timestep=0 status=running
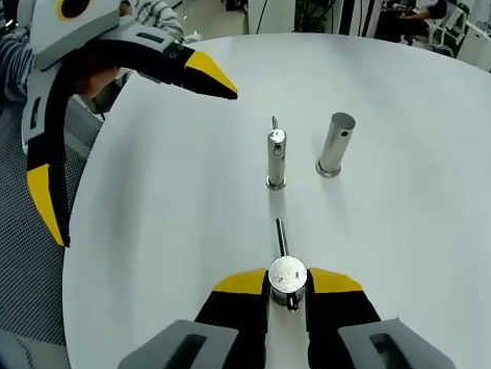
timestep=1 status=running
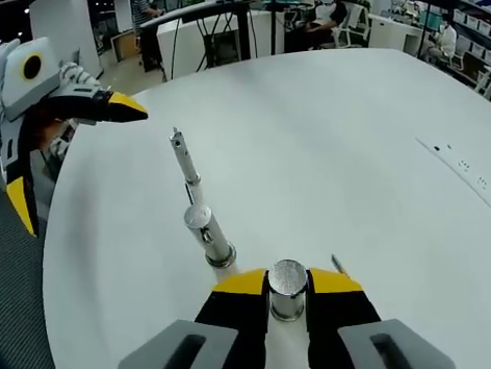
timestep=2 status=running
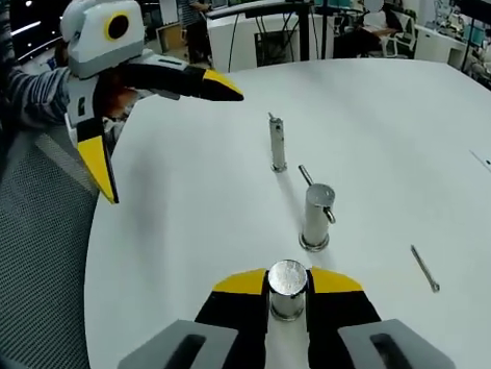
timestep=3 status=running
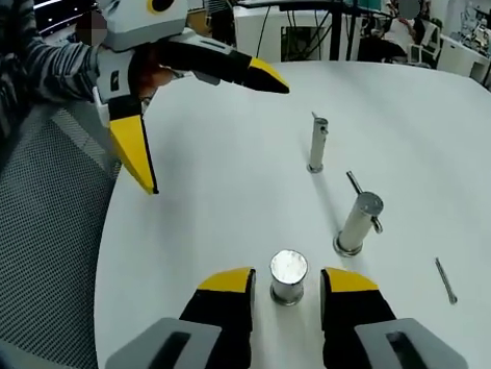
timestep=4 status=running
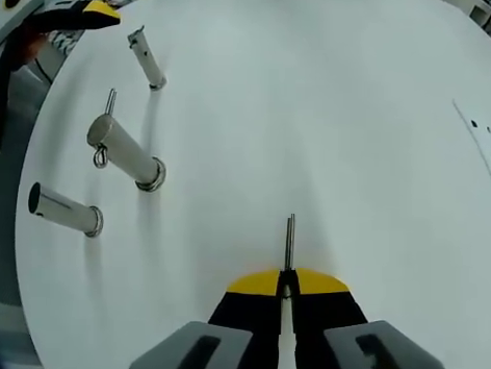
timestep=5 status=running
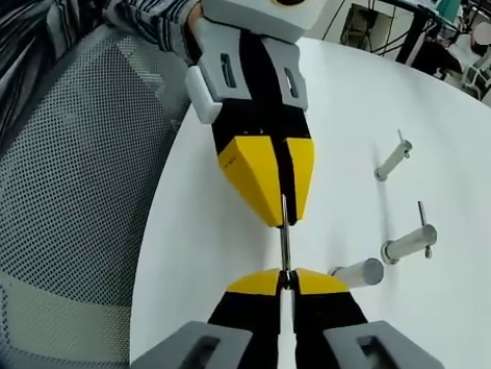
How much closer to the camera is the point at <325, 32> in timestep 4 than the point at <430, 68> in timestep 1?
31.5 centimeters
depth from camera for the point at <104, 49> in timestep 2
13.7 centimeters
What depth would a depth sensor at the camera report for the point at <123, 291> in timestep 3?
16.5 centimeters
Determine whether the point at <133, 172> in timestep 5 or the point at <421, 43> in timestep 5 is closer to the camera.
the point at <133, 172> in timestep 5
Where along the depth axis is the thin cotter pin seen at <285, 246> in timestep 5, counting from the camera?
11.7 centimeters
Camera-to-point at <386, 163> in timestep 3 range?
22.7 centimeters
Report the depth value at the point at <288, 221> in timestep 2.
20.0 centimeters
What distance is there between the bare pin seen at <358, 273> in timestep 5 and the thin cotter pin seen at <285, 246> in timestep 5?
6.2 centimeters
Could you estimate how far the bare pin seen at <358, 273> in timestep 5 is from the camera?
12.9 centimeters
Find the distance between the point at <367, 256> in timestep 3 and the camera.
16.2 centimeters
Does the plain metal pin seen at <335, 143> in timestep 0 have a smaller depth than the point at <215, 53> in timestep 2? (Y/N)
Y
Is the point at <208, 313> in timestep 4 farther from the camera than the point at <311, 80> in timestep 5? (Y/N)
N
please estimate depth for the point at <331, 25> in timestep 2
150.9 centimeters
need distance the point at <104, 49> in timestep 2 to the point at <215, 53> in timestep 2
180.3 centimeters
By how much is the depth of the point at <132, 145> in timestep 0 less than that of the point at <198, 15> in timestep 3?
331.3 centimeters
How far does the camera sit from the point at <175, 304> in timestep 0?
15.5 centimeters
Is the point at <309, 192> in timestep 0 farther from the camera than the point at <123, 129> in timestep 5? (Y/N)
N
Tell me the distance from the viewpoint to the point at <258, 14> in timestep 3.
141.9 centimeters
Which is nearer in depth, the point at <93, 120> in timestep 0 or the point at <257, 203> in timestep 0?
the point at <257, 203> in timestep 0
